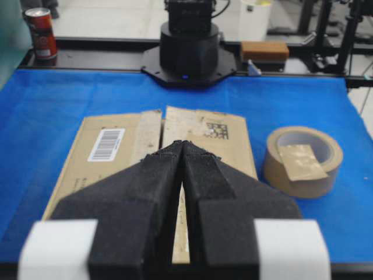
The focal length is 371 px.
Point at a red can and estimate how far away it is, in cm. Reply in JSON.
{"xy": [40, 31], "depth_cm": 82.7}
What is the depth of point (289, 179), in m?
0.481
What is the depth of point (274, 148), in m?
0.530
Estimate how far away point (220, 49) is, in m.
0.906
